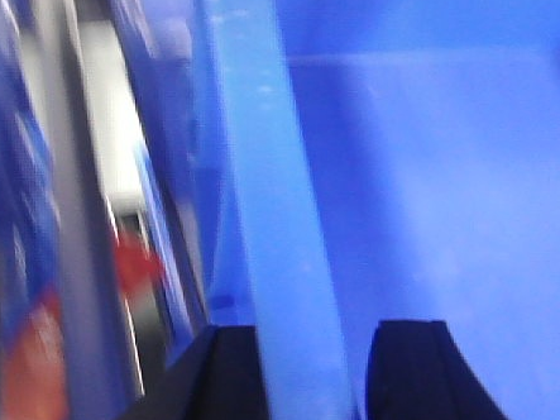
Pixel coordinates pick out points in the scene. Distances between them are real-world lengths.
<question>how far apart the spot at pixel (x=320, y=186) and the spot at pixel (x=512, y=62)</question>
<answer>About 14.6 centimetres.</answer>
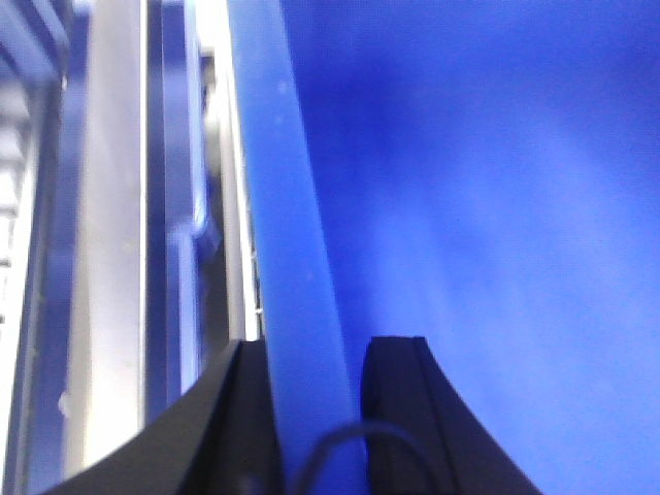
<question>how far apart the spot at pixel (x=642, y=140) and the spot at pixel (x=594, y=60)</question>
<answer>About 5.9 centimetres.</answer>
